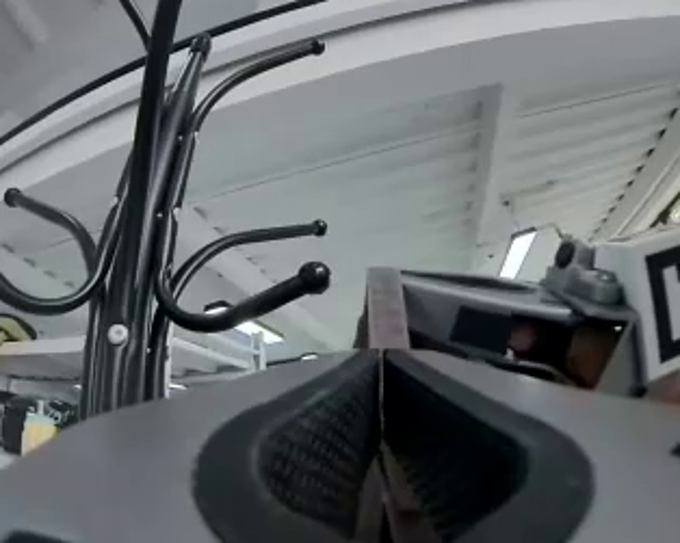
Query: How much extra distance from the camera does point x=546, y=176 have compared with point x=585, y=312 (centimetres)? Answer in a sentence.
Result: It's 216.9 centimetres deeper.
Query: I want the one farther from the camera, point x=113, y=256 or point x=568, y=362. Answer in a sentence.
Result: That would be point x=113, y=256.
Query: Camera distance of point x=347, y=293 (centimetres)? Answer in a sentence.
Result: Its depth is about 376.9 centimetres.
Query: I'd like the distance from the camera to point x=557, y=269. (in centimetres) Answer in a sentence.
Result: It's about 18.3 centimetres away.
